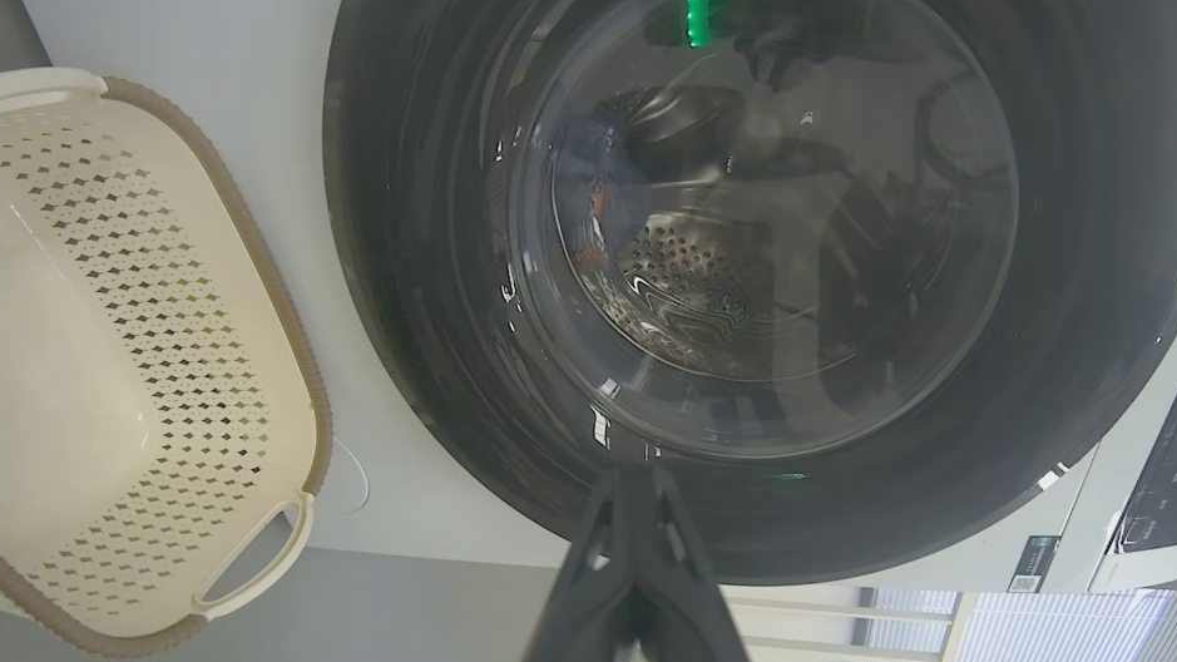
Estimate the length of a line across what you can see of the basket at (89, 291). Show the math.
Real size ≈ 27.8 cm
Opposite edges: (89, 74), (89, 650)
Size in pixels = 650 − 74 = 576 px
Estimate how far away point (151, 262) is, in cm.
39.0
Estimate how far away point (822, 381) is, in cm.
39.2
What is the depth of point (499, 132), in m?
0.33
